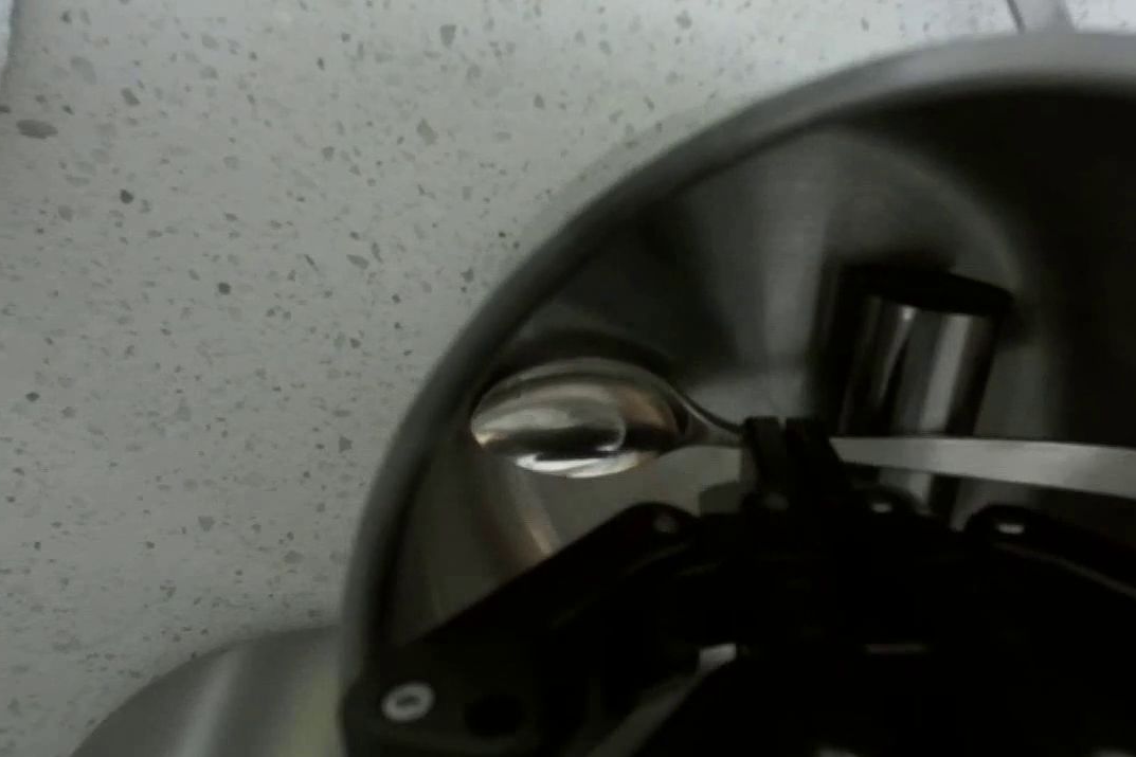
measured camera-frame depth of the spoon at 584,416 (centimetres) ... 18.7
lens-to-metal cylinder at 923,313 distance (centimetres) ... 17.4
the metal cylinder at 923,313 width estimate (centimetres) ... 3.4
